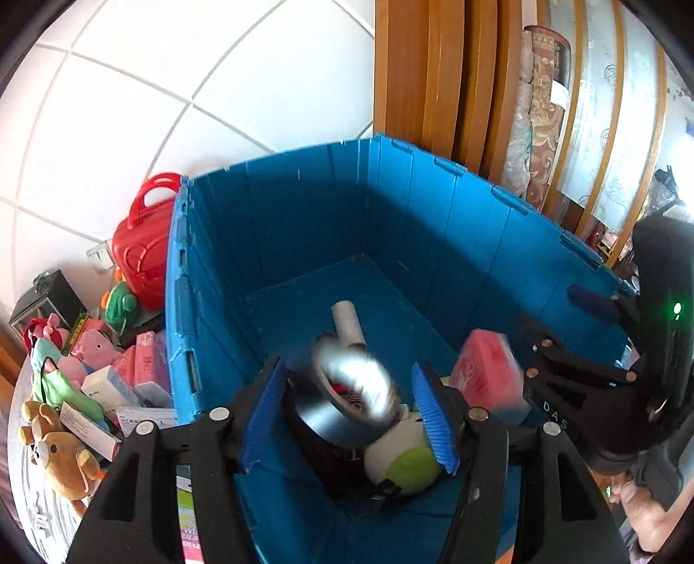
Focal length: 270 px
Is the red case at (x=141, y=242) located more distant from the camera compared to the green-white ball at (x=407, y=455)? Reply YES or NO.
YES
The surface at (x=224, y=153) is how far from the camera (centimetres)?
Somewhere near 52.3 centimetres.
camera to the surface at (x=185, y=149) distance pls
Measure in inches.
Its depth is about 18.4 inches.
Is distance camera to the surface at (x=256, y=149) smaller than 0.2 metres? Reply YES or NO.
NO
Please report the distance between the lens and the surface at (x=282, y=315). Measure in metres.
Roughly 0.540 metres from the viewpoint.
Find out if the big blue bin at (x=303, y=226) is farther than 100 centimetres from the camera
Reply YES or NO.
NO
